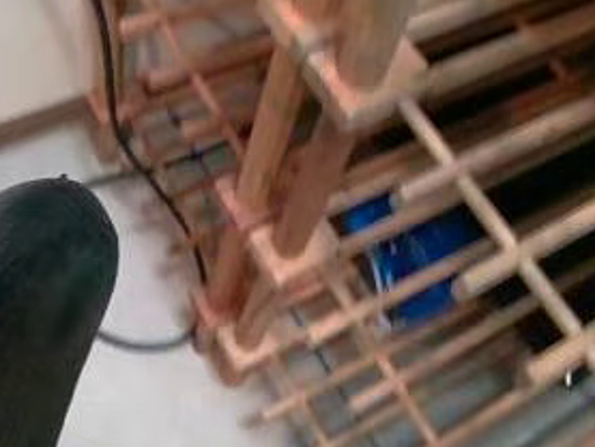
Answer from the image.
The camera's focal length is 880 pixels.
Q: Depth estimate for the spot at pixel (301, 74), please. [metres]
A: 0.427
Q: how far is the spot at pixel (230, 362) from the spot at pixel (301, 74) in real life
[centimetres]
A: 38.1
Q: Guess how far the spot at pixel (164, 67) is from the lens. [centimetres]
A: 67.9
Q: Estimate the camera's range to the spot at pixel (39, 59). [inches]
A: 25.8
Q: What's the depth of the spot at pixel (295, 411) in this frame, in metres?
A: 0.771
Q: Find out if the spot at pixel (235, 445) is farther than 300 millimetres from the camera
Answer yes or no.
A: Yes
